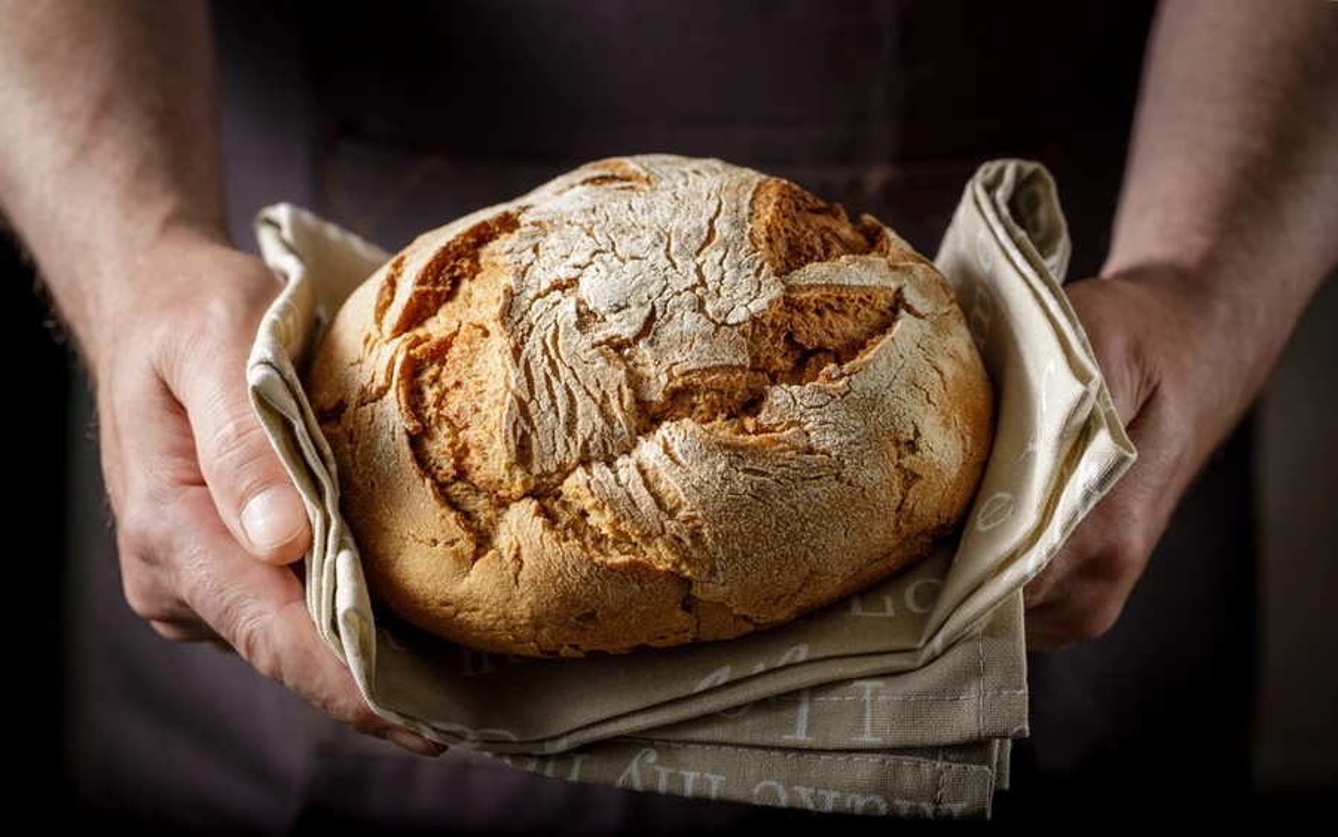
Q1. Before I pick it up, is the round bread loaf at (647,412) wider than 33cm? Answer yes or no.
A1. No.

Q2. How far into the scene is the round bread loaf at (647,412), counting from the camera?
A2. 46.5cm.

